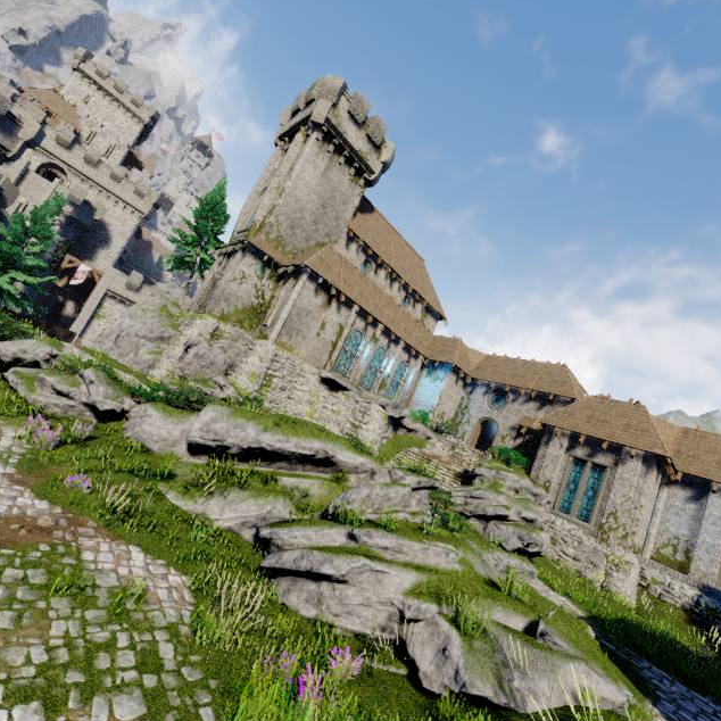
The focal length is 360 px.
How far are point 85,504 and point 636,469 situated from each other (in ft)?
81.9

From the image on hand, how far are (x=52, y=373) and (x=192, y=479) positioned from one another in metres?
7.38

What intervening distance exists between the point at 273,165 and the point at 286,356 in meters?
16.9

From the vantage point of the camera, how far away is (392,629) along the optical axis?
8.17 m

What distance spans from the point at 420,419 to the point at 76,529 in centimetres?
2552

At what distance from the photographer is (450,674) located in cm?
663

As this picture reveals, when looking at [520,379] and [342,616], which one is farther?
[520,379]

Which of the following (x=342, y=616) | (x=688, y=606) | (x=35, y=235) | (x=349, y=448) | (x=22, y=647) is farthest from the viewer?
(x=35, y=235)

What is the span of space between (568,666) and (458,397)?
27.3 metres

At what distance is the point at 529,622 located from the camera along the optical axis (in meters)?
7.88

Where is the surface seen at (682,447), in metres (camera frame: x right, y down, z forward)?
(19.63, 5.28, 22.21)

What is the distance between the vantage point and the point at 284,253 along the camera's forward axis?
26.9 metres

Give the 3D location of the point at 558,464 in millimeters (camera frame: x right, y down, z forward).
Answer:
(12478, 6527, 22941)

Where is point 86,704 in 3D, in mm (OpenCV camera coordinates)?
(-3464, 4349, 4621)

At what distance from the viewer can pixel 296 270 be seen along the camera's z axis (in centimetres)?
2569

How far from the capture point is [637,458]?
2044 cm

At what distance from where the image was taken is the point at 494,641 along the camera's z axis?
7.03 meters

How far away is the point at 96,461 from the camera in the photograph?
36.3 feet

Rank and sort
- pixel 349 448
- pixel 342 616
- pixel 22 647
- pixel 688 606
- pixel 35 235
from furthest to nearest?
pixel 35 235 → pixel 688 606 → pixel 349 448 → pixel 342 616 → pixel 22 647

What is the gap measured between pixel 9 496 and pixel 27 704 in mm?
5576

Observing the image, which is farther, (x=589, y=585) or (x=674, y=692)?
(x=589, y=585)

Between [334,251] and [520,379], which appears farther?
[520,379]

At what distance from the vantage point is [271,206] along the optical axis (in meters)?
26.4
